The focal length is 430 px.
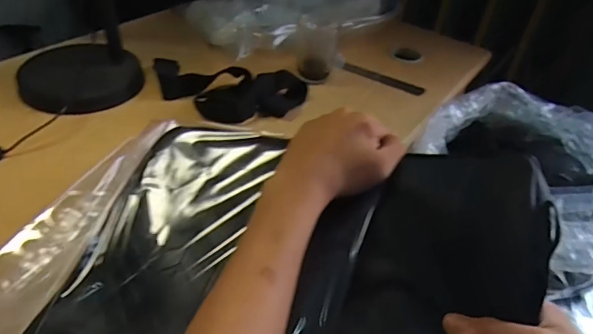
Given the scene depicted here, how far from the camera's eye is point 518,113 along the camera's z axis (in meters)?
0.754

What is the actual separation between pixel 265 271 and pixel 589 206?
452 millimetres

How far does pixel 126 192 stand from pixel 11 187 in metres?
0.165

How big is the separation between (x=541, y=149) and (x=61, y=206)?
31.32 inches

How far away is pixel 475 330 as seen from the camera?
0.288m

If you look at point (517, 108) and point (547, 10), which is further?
point (547, 10)

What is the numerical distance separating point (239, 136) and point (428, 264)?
22.5 centimetres

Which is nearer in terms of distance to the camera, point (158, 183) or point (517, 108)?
point (158, 183)

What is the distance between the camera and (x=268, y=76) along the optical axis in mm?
641

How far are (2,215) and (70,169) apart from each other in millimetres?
89

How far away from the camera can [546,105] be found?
0.756 meters

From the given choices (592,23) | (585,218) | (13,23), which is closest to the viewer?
(585,218)

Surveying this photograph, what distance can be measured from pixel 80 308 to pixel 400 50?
0.669m

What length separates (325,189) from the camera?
0.329 m

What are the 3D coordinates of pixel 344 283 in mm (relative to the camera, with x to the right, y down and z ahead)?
(35, 85, 316)

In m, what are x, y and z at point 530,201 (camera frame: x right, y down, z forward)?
(0.164, 0.024, 0.303)

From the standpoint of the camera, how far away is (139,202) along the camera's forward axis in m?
0.397

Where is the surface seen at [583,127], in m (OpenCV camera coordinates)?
(0.479, -0.066, 0.720)

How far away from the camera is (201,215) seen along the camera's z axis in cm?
38.6

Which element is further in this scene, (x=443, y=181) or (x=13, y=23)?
(x=13, y=23)

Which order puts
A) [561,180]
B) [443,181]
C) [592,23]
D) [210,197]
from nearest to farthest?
[443,181]
[210,197]
[561,180]
[592,23]

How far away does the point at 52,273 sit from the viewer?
0.394m

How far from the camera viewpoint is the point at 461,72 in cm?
76.2
